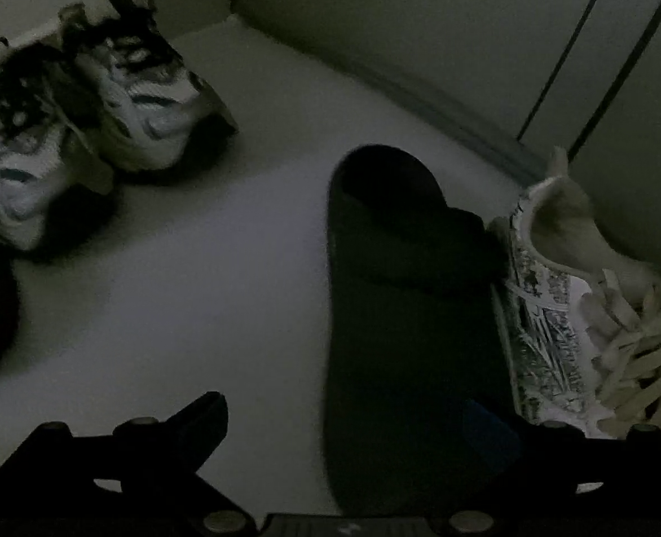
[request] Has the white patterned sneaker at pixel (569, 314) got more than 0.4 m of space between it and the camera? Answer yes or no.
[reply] no
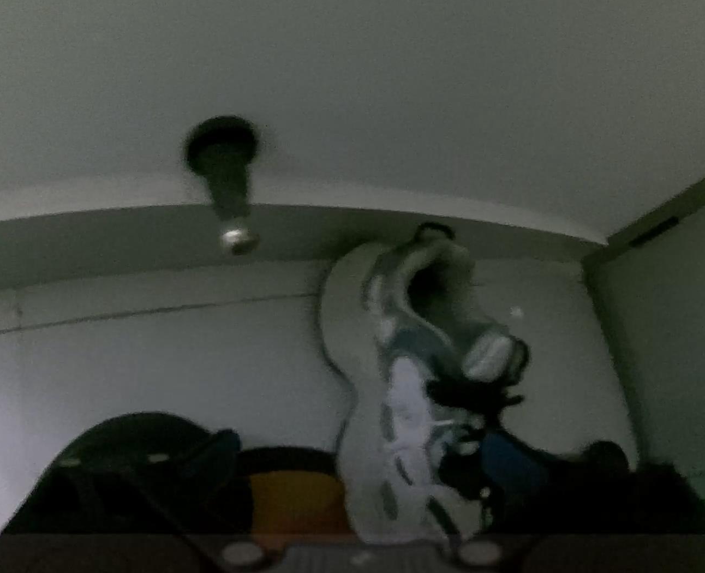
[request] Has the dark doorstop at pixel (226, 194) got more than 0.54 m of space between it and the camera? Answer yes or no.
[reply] no
